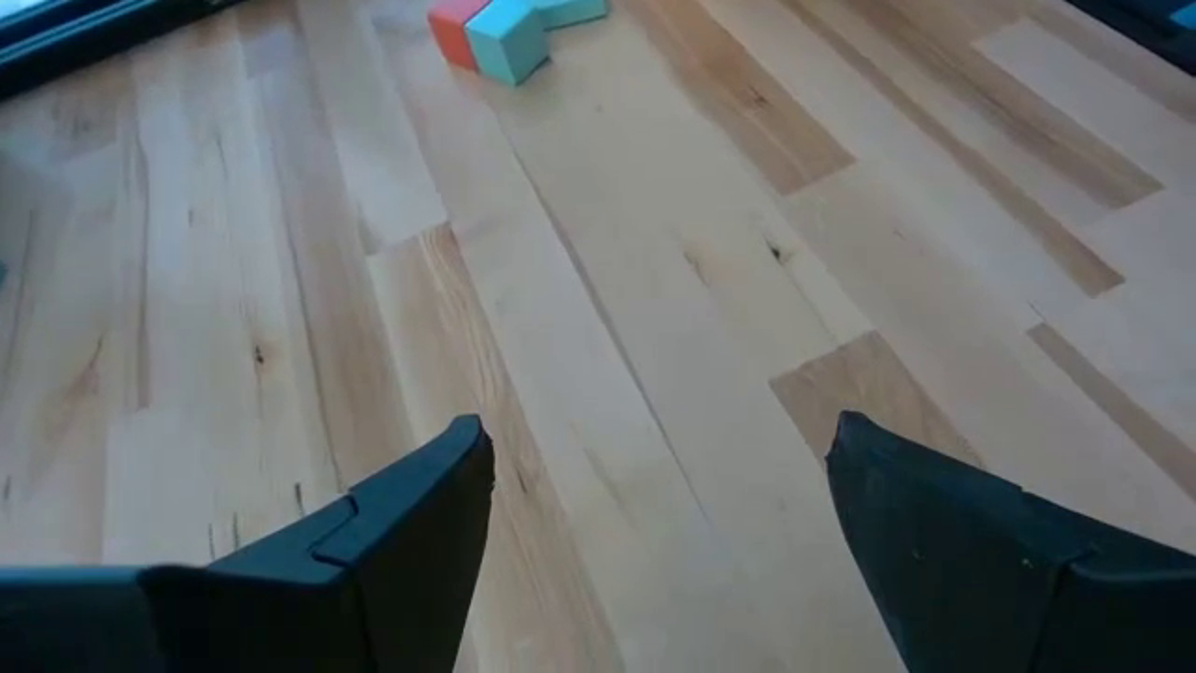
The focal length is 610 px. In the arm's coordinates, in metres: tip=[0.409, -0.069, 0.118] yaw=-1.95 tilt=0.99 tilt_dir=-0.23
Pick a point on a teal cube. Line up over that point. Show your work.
Teal cube: pixel (496, 43)
Where the gripper would land: (709, 588)
Gap right in the picture ≈ -0.080 m
Gap up in the picture ≈ 0.263 m
Picture right, in the arm's axes = (cos(yaw), sin(yaw)) = (cos(-1.95), sin(-1.95)) = (-0.370, -0.929)
Picture up, in the arm's axes = (-sin(yaw), cos(yaw)) = (0.929, -0.370)
Move = gap right × picture right + gap up × picture up = -0.080 × (-0.370, -0.929) + 0.263 × (0.929, -0.370) = (0.274, -0.023) m
New position = tip + move = (0.409, -0.069) + (0.274, -0.023) = (0.683, -0.092) m
Length of the move = √(0.274² + (-0.023)²) = 0.275 m
Lined up before moving (within 0.02 m)? 0.275 ≥ 0.02, so no
